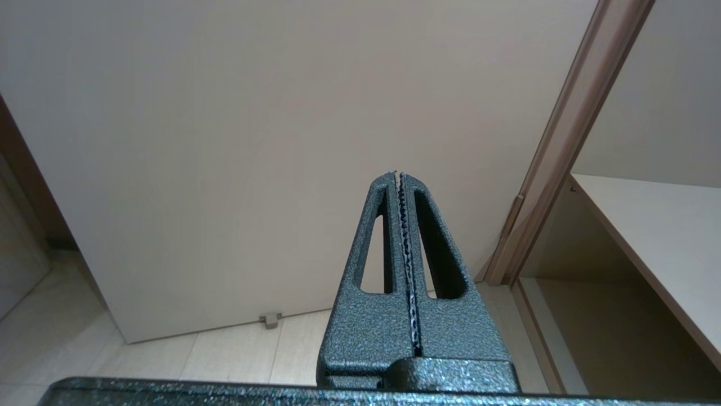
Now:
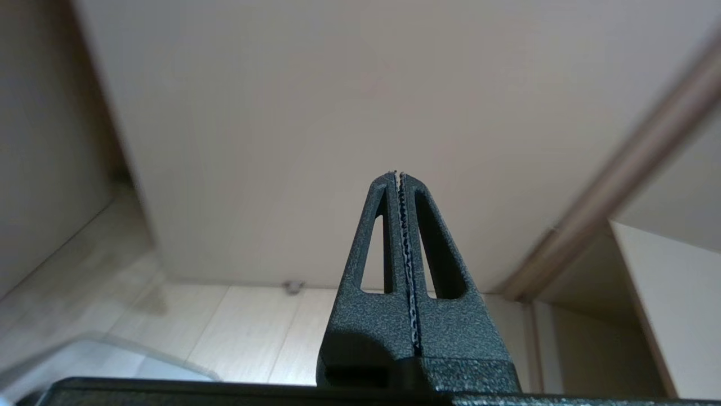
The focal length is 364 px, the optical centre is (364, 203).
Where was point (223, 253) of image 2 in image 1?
[185, 292]
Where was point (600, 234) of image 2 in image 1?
[562, 189]
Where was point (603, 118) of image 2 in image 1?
[535, 67]
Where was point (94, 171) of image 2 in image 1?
[23, 240]
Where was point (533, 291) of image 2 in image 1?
[515, 267]
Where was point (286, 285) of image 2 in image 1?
[262, 319]
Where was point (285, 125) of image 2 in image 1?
[227, 125]
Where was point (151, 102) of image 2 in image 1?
[74, 123]
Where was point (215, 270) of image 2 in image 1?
[178, 316]
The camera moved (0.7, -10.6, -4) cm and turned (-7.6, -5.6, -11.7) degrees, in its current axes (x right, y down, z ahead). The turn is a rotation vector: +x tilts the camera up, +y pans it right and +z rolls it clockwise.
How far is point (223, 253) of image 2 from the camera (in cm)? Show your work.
In image 1: (185, 292)
Lens distortion: small
Without the rotation = (185, 292) rotated by (7.6, 5.6, 11.7) degrees = (221, 208)
Shift in y = 208 − 253 = -45 px
Pixels from centre = 208 − 203 = 5 px
Depth = (focal length × move down − pixels from centre × move ahead) / shift = (364 × (-10.6) − 5 × (-4)) / (-45) = (-3858.4 − (-20)) / (-45) = -3838.4 / (-45) = 85.3 cm
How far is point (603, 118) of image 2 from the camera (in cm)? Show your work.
In image 1: (535, 67)
Lens distortion: small
Without the rotation = (535, 67) rotated by (7.6, 5.6, 11.7) degrees = (625, 46)
Shift in y = 46 − 118 = -72 px
Pixels from centre = 46 − 203 = -157 px
Depth = (focal length × move down − pixels from centre × move ahead) / shift = (364 × (-10.6) − (-157) × (-4)) / (-72) = (-3858.4 − 628) / (-72) = -4486.4 / (-72) = 62.3 cm
